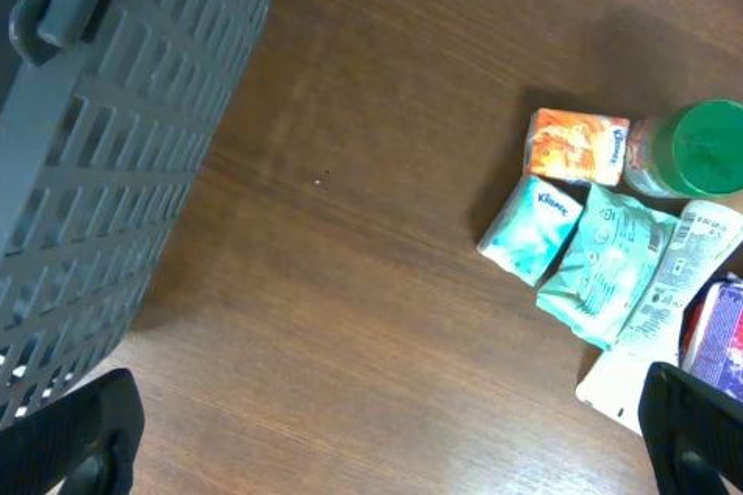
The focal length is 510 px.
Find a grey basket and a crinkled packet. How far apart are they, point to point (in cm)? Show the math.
Grey basket: pixel (89, 146), depth: about 20.7 cm
Crinkled packet: pixel (597, 286), depth: about 38.2 cm
Difference in the image plane: about 29.0 cm
Depth difference = 38.2 - 20.7 = 17.5 cm
Straight-line distance = sqrt(difference in the image plane^2 + depth difference^2) = sqrt(29.0^2 + 17.5^2) = 33.9 cm
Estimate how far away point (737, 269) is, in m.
0.430
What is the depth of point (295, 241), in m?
0.419
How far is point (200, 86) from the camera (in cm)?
31.3
